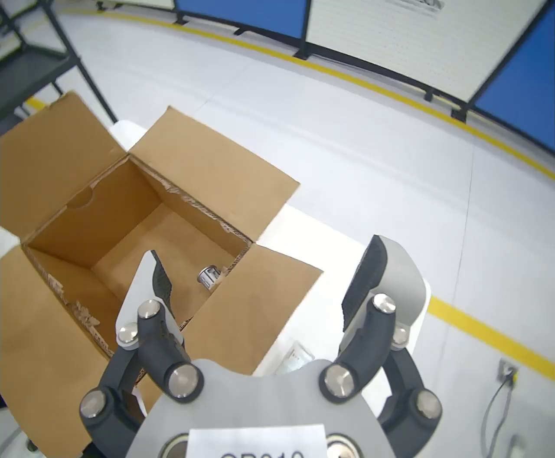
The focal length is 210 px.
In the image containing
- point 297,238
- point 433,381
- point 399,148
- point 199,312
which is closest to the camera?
point 199,312

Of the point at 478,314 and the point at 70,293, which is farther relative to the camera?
the point at 478,314

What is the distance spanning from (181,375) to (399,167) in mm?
1678

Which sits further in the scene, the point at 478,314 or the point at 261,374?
the point at 478,314

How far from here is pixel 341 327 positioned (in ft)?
1.36

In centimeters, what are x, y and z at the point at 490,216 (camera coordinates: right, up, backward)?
(145.3, 8.0, -128.0)

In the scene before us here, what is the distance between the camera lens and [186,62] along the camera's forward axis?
5.657ft

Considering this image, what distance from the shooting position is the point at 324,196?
1255 mm

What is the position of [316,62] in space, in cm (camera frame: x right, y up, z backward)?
(42.6, 153.4, -185.5)

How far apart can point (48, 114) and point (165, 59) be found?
2.02 meters

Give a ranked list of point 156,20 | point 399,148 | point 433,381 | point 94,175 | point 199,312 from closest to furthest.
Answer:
point 199,312, point 94,175, point 433,381, point 399,148, point 156,20

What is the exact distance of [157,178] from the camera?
1.211ft

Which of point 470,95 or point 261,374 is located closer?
point 261,374

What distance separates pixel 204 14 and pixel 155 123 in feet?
8.27

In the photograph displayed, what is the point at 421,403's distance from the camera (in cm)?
6.2

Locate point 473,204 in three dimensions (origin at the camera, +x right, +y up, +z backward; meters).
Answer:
(1.354, 0.164, -1.314)

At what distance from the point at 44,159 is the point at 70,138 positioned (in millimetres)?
51

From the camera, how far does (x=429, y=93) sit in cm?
173.6

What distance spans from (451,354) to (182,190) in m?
1.33

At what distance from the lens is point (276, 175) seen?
1.111ft

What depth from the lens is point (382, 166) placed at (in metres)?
1.39

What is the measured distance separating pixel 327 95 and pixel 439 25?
36.86 inches

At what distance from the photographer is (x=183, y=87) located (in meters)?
1.58
